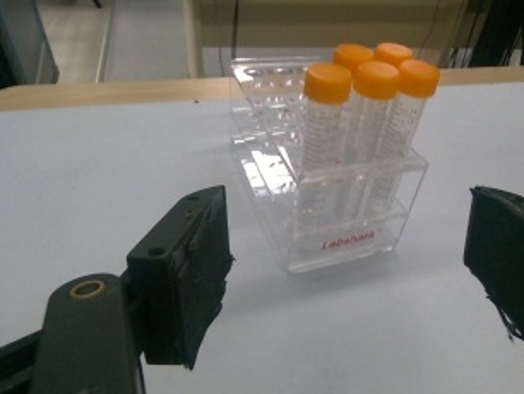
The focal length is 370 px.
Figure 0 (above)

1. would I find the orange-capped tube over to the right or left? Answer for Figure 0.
right
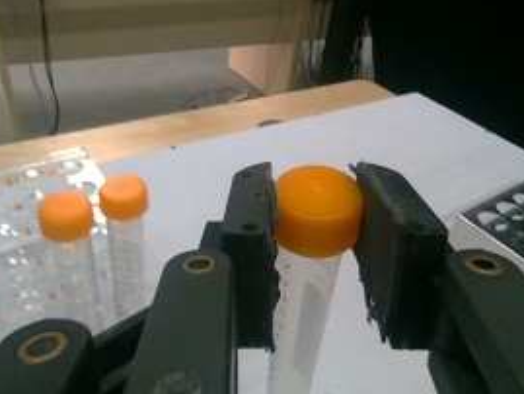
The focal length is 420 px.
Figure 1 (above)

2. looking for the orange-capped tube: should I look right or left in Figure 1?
left
